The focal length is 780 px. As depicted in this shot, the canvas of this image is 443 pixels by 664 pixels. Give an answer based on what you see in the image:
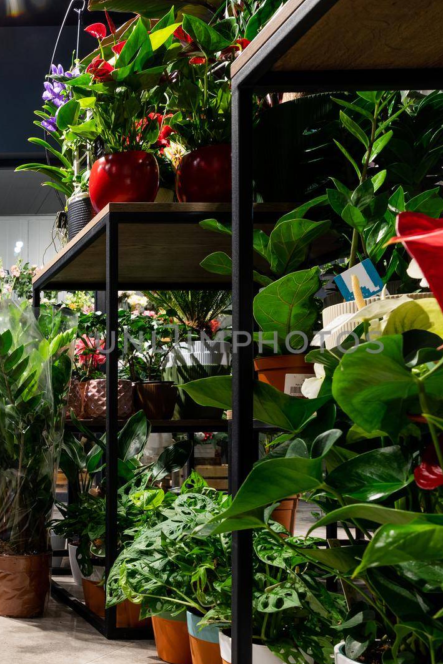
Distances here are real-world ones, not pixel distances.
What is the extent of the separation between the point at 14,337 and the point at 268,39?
1.28 metres

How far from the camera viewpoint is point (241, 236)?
1204 millimetres

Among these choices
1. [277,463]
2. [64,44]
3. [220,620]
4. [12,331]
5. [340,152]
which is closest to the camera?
[277,463]

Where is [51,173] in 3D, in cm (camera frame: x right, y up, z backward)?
(-54, 50, -249)

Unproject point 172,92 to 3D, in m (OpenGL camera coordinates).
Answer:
(-0.12, 0.57, -1.85)

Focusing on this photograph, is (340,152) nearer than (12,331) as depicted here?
Yes

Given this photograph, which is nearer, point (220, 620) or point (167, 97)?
point (220, 620)

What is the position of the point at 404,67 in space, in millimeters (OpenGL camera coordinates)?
(265, 383, -1125)

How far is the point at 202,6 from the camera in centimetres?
209

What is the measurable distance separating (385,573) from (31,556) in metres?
1.35

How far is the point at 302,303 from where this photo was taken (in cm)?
119

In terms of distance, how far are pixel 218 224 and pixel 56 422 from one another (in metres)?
0.87

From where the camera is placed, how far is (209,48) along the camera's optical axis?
1736 mm

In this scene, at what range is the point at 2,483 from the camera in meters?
2.04

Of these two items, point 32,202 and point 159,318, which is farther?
point 32,202

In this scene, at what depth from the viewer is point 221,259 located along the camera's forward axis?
1403mm

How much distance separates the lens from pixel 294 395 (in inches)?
53.2

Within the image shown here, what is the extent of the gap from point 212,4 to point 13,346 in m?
1.04

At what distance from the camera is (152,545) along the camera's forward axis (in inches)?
60.6

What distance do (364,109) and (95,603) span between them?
4.71 ft

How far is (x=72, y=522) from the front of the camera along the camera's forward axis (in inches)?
82.4

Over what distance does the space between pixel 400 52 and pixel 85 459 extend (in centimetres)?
177

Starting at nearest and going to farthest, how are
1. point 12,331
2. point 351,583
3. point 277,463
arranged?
point 277,463 → point 351,583 → point 12,331
